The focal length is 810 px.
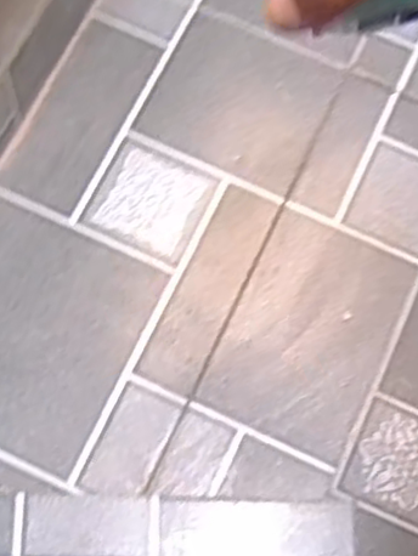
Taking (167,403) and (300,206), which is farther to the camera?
(300,206)

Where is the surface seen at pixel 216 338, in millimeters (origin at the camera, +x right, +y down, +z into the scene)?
(6, 50, 668)

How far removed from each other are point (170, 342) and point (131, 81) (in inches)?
9.81

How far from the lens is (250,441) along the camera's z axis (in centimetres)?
63.6

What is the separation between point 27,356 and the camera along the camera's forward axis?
2.119ft

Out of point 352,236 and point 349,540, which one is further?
point 352,236

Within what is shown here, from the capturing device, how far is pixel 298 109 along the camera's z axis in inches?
30.00

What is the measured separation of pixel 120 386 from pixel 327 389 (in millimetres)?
167

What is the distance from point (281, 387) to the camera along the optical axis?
655mm

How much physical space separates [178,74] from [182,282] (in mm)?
203

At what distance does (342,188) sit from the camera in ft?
2.390

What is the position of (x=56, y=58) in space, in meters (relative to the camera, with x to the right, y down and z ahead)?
(-0.135, -0.192, 0.747)

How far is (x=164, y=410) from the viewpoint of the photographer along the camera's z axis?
2.105 ft

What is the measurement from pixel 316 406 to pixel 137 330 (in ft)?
0.517

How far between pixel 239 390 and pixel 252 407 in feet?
0.055

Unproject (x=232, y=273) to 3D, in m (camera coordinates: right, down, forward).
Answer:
(0.020, -0.003, 0.692)

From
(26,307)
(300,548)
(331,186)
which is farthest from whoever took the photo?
(331,186)

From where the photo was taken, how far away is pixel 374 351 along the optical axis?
0.680m

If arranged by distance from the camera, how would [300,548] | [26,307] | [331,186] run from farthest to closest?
1. [331,186]
2. [26,307]
3. [300,548]

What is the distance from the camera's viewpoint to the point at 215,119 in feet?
2.470

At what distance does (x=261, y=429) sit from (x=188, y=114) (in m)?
0.293

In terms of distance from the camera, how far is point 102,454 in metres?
0.621

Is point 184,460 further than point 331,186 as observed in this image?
No
